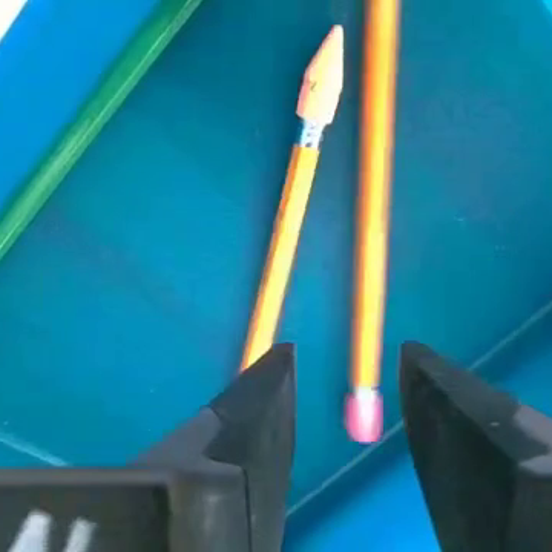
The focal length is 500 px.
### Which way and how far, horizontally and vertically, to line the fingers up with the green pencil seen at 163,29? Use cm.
4.8cm to the left / 7.1cm up

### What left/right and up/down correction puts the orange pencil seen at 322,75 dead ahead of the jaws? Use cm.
0.6cm to the left / 6.0cm up

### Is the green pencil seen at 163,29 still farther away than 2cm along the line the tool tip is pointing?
Yes

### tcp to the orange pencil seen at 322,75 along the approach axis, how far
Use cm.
5.0cm

